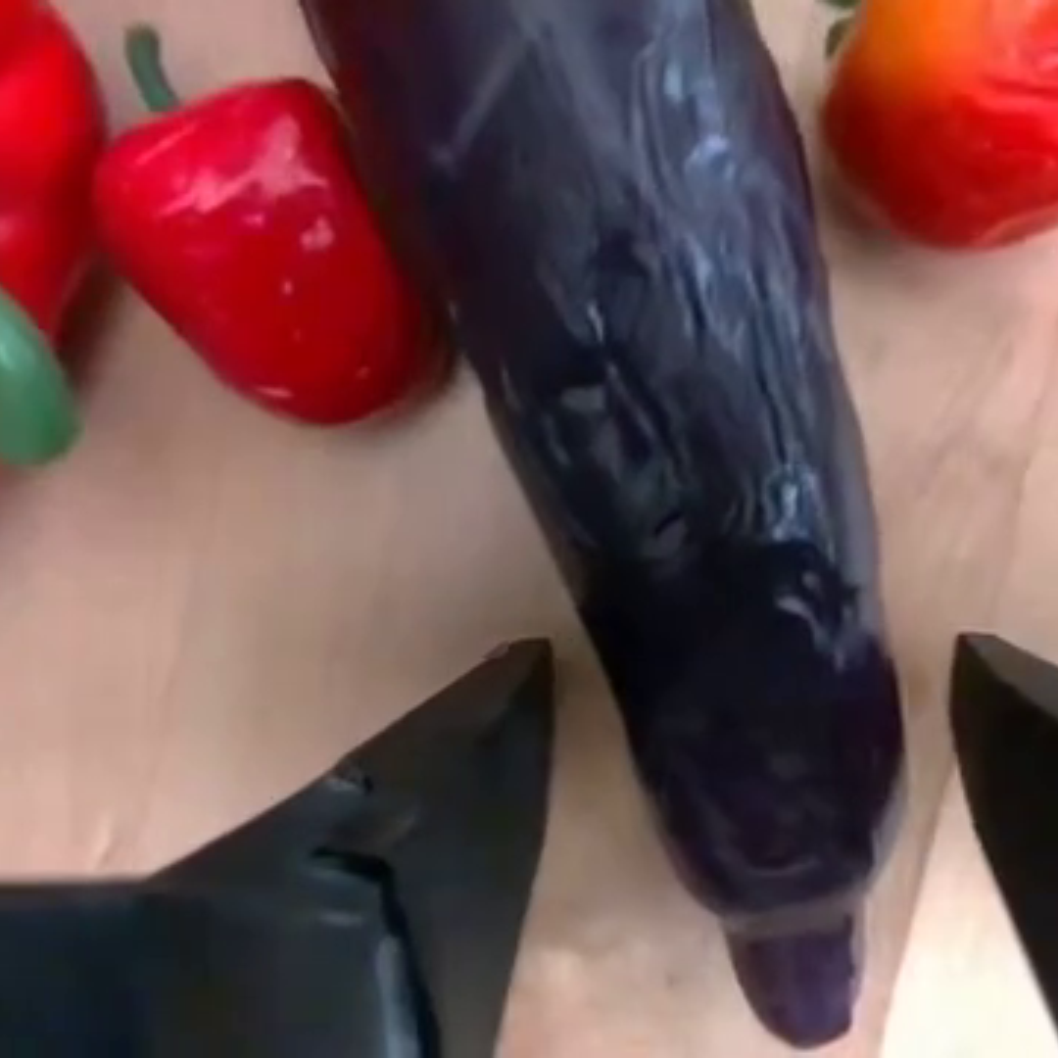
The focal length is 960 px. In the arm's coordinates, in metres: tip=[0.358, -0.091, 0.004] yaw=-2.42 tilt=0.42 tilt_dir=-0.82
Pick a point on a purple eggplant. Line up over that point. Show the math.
Purple eggplant: at (662, 412)
Spot straight below the gripper: (740, 691)
Offset right in the image ≈ -0.009 m
Offset up in the image ≈ 0.026 m
Image right, in the arm's axes = (cos(yaw), sin(yaw)) = (cos(-2.42), sin(-2.42)) = (-0.751, -0.661)
Image up, in the arm's axes = (-sin(yaw), cos(yaw)) = (0.661, -0.751)
Move = offset right × image right + offset up × image up = -0.009 × (-0.751, -0.661) + 0.026 × (0.661, -0.751) = (0.024, -0.014) m
New position = tip + move = (0.358, -0.091) + (0.024, -0.014) = (0.382, -0.105) m
Length of the move = √(0.024² + (-0.014)²) = 0.028 m
Lined up already (within 0.02 m)? 0.028 ≥ 0.02, so no
